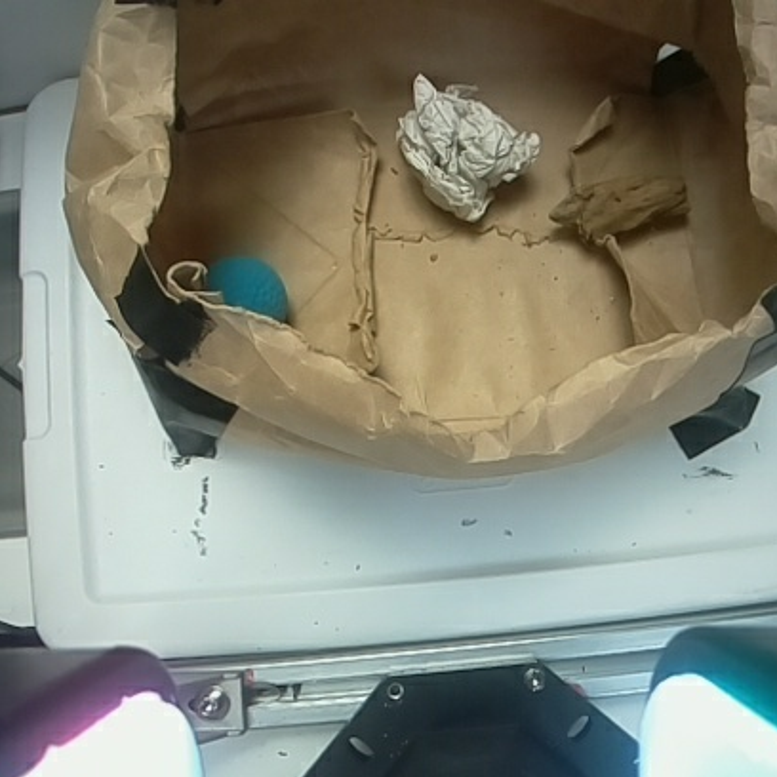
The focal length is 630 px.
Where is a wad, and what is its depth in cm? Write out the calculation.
Location: (461, 145)
Edge pixels: (408, 113), (502, 181)
Size in the image = sqrt((502 - 408)**2 + (181 - 113)**2) = 116 px
Physical size ~ 5.1 cm
Distance from the camera = focal length * physical size / size in the image = 630 * 5.1 / 116 = 27.7 cm
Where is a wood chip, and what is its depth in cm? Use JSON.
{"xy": [623, 202], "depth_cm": 27.7}
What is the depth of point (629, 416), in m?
0.175
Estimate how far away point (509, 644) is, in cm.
28.0
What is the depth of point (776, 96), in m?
0.193
